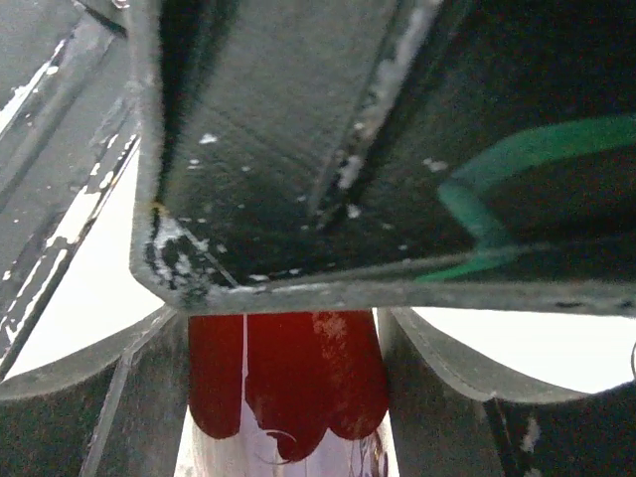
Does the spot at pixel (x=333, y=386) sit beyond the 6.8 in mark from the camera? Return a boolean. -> False
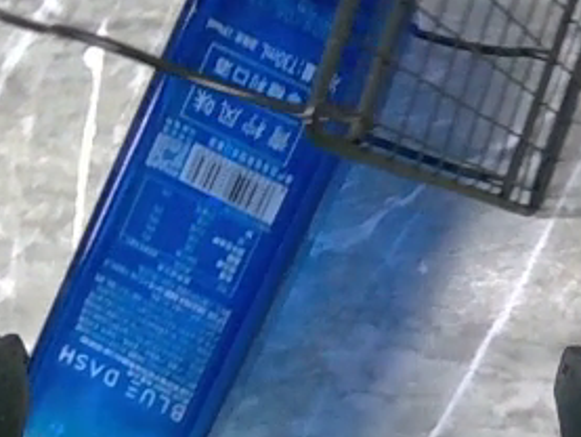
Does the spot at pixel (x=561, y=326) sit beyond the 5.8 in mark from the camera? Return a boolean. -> True
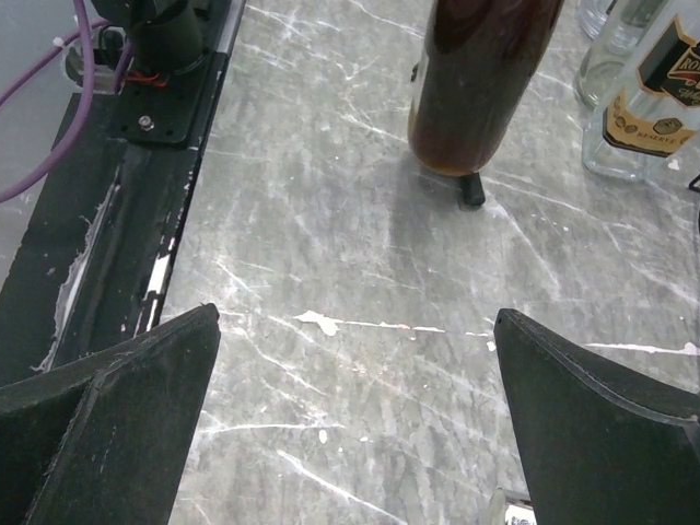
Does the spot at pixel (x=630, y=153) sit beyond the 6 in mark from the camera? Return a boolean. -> True
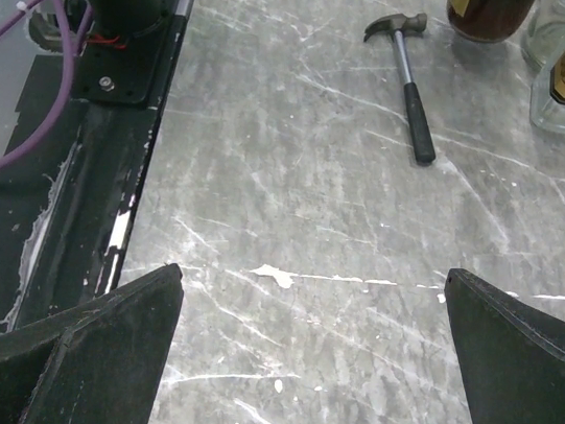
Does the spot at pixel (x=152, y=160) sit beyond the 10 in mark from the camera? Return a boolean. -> True
